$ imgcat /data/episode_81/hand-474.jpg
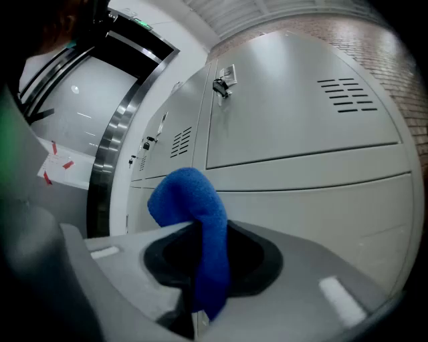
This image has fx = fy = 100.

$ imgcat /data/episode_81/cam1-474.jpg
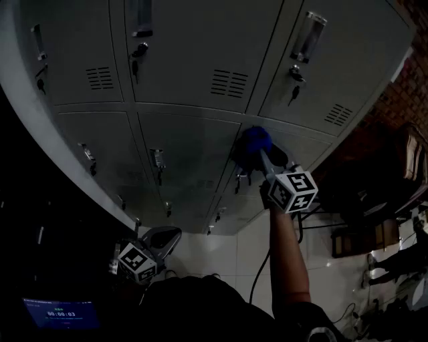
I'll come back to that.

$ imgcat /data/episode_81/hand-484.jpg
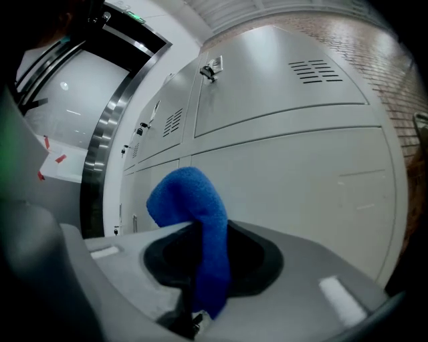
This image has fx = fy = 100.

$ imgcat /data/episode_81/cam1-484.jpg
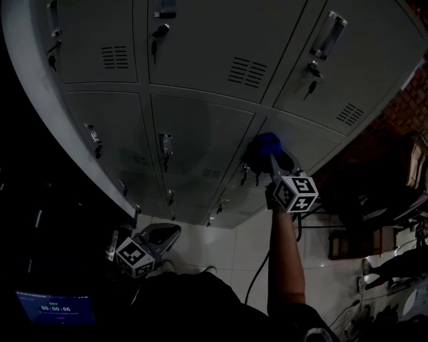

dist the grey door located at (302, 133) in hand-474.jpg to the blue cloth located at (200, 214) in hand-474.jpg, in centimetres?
about 13.4 centimetres

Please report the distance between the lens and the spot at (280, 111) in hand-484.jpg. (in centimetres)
about 9.6 centimetres

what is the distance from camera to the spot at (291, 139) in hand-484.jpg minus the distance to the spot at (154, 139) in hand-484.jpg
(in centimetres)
about -18.3 centimetres

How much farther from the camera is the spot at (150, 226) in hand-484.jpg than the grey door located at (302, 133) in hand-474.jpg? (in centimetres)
11.9 centimetres

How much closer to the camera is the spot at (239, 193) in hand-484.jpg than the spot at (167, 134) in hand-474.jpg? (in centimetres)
17.7 centimetres

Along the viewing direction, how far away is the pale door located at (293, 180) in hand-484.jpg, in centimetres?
about 8.0 centimetres

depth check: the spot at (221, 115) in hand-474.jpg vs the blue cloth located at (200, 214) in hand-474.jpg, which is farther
the spot at (221, 115) in hand-474.jpg

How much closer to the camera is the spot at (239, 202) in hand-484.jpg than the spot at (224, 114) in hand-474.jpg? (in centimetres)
5.1 centimetres

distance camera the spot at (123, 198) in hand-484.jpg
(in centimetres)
about 39.5 centimetres

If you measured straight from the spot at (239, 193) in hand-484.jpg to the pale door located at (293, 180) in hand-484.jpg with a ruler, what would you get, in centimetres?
about 5.6 centimetres

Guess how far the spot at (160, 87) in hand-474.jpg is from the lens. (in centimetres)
about 71.5 centimetres

